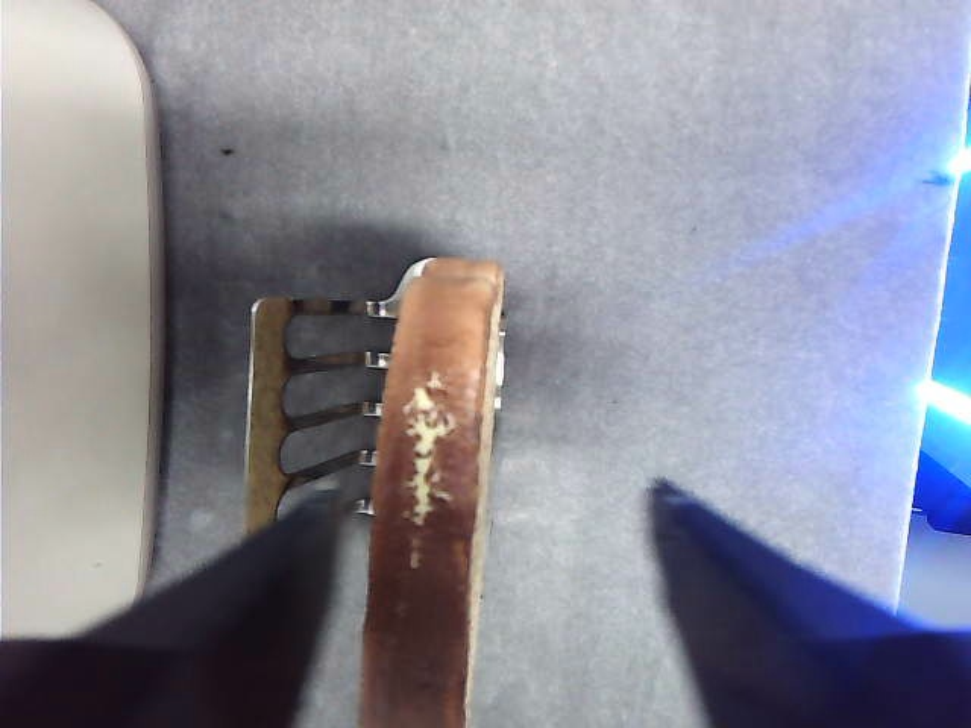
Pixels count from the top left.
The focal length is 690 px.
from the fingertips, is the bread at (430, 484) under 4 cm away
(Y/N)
Y
